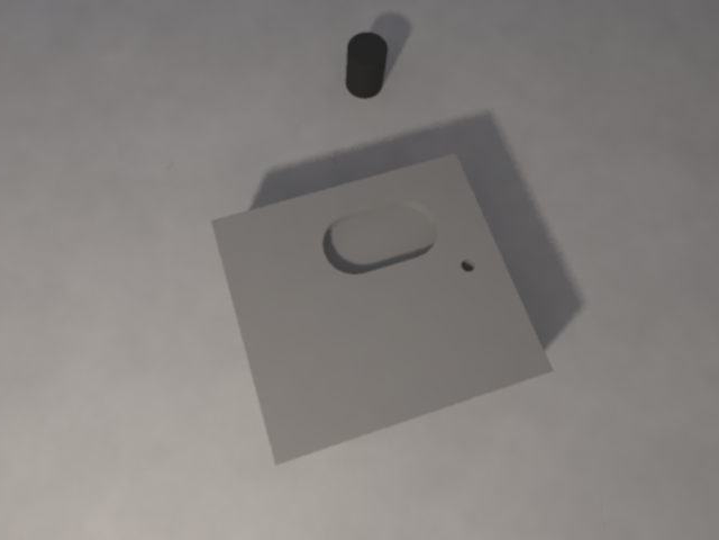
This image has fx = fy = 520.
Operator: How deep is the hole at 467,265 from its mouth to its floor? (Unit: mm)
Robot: 10
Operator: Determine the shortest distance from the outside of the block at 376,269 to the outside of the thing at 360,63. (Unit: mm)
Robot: 105
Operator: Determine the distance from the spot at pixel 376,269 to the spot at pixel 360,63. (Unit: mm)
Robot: 178
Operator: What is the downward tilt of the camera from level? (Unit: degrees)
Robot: 71
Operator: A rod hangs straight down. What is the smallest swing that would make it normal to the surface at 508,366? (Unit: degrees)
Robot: 0
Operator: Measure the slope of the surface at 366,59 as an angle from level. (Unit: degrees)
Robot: 2
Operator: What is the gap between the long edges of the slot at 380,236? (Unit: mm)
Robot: 42
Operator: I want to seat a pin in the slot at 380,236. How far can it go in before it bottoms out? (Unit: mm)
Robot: 10
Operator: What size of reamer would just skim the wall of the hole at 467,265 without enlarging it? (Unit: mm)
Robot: 9
